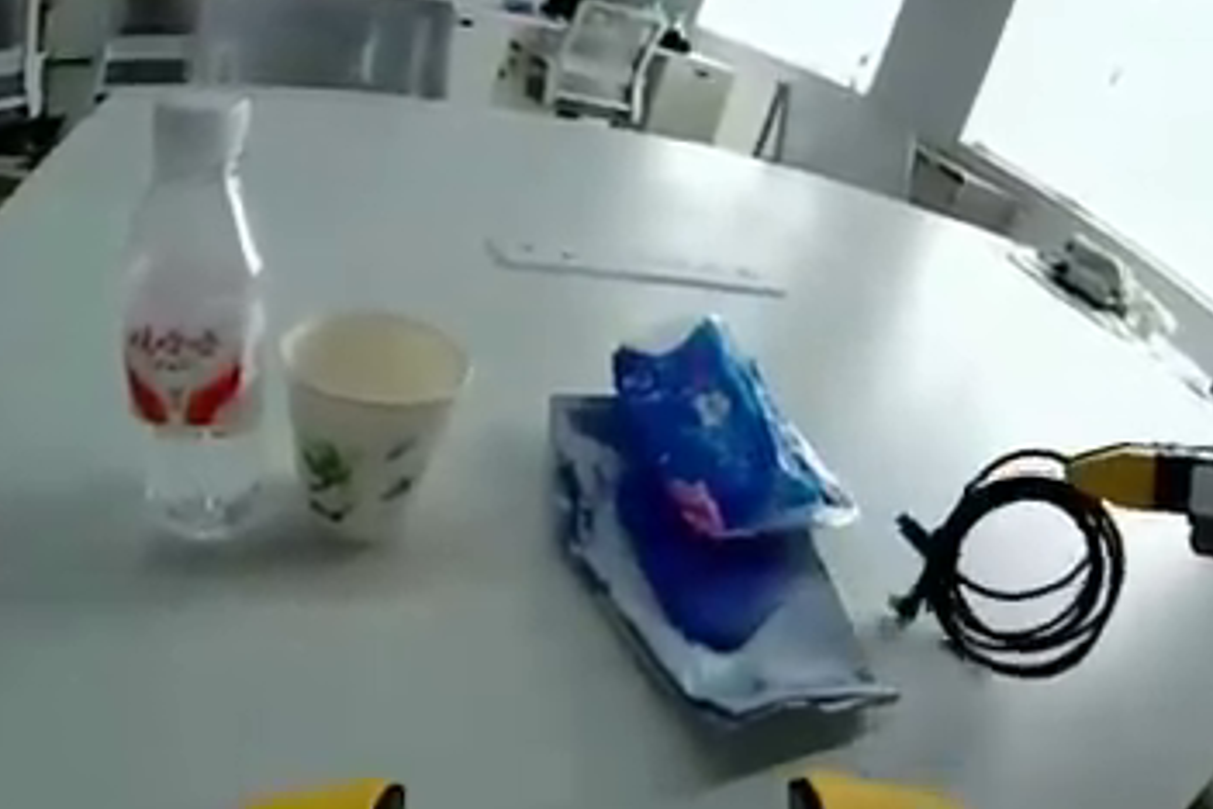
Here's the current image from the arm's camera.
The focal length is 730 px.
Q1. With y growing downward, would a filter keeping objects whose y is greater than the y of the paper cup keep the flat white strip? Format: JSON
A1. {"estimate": "no"}

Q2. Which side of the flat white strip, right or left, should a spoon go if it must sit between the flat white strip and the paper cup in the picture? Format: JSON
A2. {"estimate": "left"}

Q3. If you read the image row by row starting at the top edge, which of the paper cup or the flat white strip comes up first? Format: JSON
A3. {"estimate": "the flat white strip"}

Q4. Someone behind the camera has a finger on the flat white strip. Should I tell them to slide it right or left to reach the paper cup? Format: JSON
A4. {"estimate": "left"}

